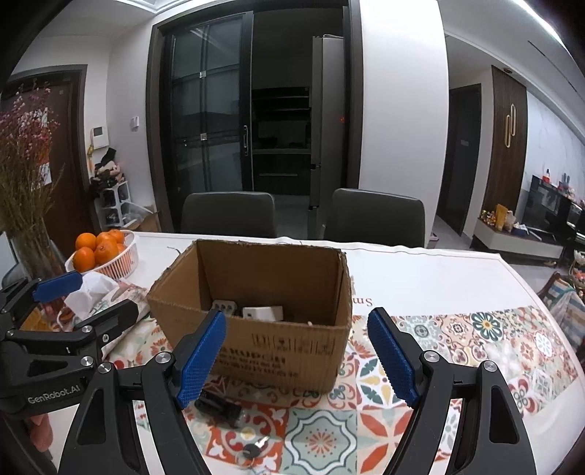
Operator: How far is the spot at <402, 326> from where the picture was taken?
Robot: About 14.5 inches.
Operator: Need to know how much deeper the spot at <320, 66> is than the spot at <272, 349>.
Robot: About 37.3 inches.
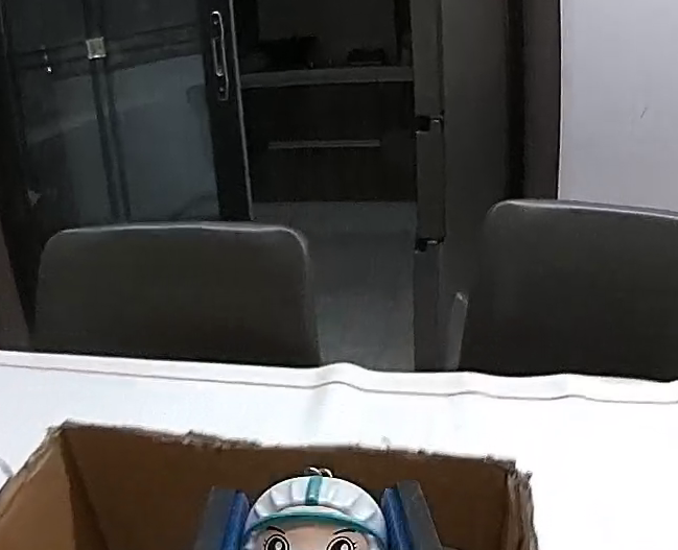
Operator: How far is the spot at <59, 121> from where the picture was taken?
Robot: About 61.9 inches.
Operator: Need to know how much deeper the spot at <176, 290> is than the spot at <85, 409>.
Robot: About 5.4 inches.
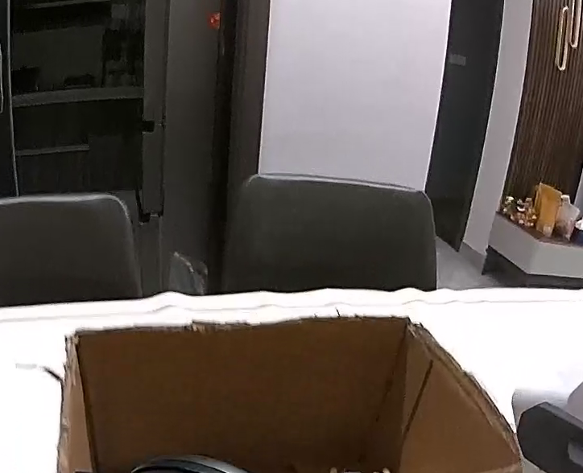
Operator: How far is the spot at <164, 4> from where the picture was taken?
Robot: About 55.8 inches.
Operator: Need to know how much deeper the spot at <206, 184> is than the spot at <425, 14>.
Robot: About 8.9 inches.
